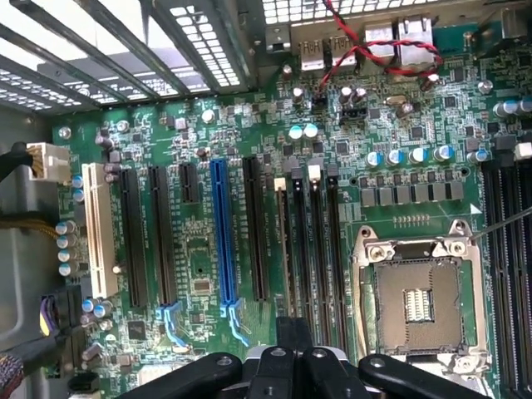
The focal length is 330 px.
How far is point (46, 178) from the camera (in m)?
0.200
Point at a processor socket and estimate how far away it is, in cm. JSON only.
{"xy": [420, 302], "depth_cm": 20.1}
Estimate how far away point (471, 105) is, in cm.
19.8
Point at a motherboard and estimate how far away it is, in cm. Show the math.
Location: (200, 274)
Edges: (61, 212), (490, 211)
Span in pixels = sqrt((490 - 61)^2 + (212 - 211)^2) = 429 px
True span: about 27.8 cm
Distance = focal length * true span / span in pixels = 330 * 27.8 / 429 = 21.4 cm
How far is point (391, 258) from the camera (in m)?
0.201
